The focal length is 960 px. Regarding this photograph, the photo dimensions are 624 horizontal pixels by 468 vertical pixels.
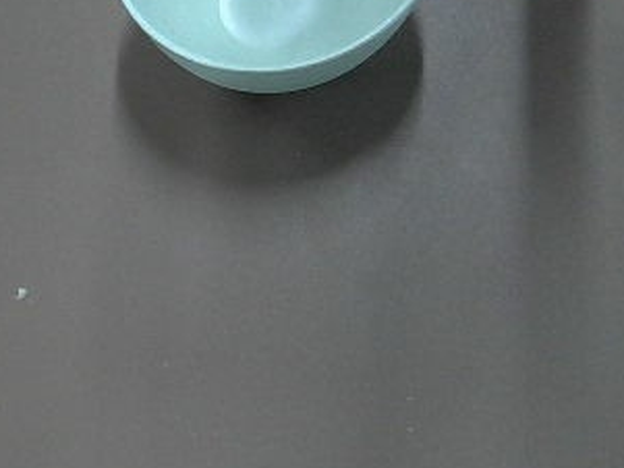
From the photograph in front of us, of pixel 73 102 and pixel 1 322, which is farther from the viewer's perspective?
pixel 73 102

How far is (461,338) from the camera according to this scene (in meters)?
0.392

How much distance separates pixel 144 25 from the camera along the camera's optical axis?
0.378m

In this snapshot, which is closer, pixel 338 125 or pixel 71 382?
pixel 71 382

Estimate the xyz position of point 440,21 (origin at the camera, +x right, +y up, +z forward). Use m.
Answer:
(0.055, 0.093, 0.439)

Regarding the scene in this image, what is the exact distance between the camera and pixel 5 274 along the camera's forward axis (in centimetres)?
40.7

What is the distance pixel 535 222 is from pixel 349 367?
0.316 feet

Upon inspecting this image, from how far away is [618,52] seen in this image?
0.430 m

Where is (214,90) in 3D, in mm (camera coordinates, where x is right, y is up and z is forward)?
(-44, 65, 433)

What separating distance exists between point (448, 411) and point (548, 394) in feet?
0.125

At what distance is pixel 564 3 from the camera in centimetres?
43.9

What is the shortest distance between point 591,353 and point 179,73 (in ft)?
0.694

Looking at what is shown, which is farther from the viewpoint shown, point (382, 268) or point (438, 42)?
point (438, 42)

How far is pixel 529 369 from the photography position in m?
0.387

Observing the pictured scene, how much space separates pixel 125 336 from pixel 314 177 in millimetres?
106

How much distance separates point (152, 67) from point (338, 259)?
4.94 inches

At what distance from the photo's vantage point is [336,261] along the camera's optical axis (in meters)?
0.404

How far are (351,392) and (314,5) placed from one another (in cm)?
17.2

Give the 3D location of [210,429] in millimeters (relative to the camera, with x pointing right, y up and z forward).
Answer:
(-41, -79, 382)

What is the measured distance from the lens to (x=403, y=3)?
37.7 cm

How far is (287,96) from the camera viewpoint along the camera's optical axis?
0.430 metres
